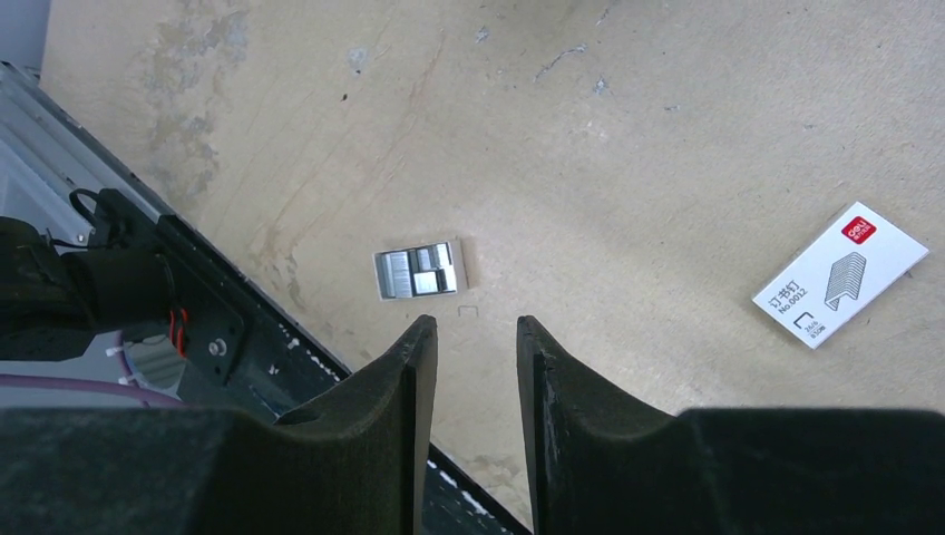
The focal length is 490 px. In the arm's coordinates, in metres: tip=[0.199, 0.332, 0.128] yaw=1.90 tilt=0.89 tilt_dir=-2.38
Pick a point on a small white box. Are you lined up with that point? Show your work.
Small white box: at (860, 255)
Spot straight below the gripper: (580, 283)
Error right in the image ~ 0.115 m
Error up in the image ~ 0.019 m
Image right, in the arm's axes = (cos(yaw), sin(yaw)) = (cos(1.90), sin(1.90)) = (-0.323, 0.946)
Image up, in the arm's axes = (-sin(yaw), cos(yaw)) = (-0.946, -0.323)
Move = error right * image right + error up * image up = 0.115 * (-0.323, 0.946) + 0.019 * (-0.946, -0.323) = (-0.055, 0.103) m
New position = tip + move = (0.199, 0.332) + (-0.055, 0.103) = (0.144, 0.435) m
Distance to move = sqrt((-0.055)**2 + 0.103**2) = 0.117 m
Lined up (within 0.02 m)? 0.117 >= 0.02, so no
